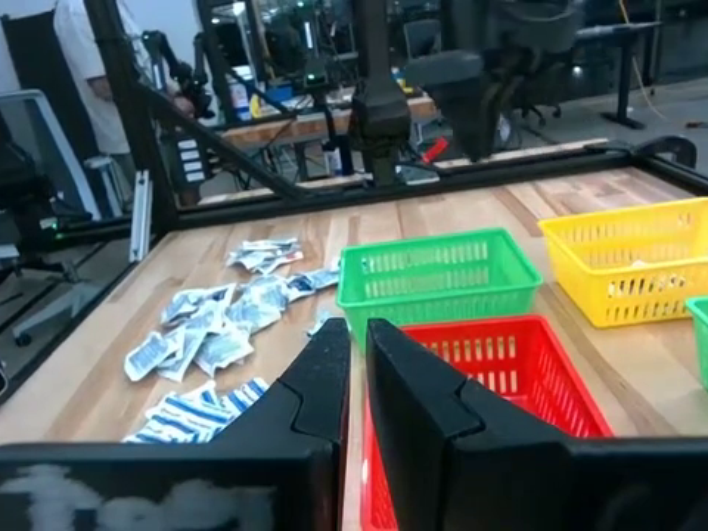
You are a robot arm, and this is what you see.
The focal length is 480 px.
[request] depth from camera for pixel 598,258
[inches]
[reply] 18.1 in.
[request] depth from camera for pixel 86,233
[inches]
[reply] 30.7 in.
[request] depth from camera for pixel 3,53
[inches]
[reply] 124.9 in.
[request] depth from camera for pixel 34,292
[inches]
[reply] 102.2 in.
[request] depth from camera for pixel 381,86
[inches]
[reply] 26.5 in.
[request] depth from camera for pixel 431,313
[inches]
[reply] 14.0 in.
